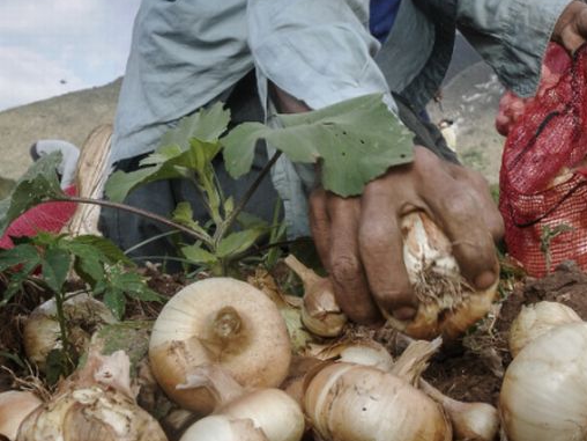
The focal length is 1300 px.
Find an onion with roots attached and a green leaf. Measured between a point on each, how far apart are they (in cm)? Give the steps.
Onion with roots attached: at (577, 401), depth: about 72.1 cm
Green leaf: at (331, 142), depth: about 82.9 cm
Gap in the image plane: about 20.7 cm
Depth gap = 82.9 - 72.1 = 10.8 cm
Total distance = sqrt(gap in the image plane^2 + depth gap^2) = sqrt(20.7^2 + 10.8^2) = 23.3 cm
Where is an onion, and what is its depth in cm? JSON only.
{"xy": [89, 434], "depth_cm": 69.5}
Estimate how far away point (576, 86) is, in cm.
141.7
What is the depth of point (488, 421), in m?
0.773
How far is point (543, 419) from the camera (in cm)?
72.4
